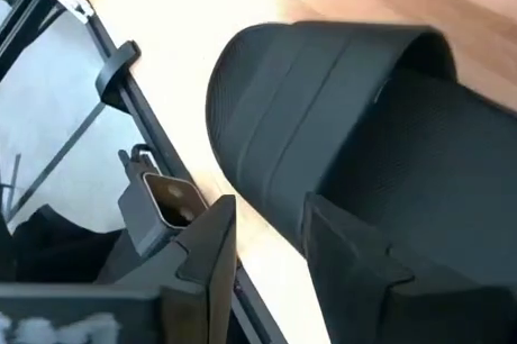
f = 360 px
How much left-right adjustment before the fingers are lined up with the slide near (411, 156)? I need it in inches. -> Right by 3 inches
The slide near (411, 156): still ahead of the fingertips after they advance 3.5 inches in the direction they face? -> Nope
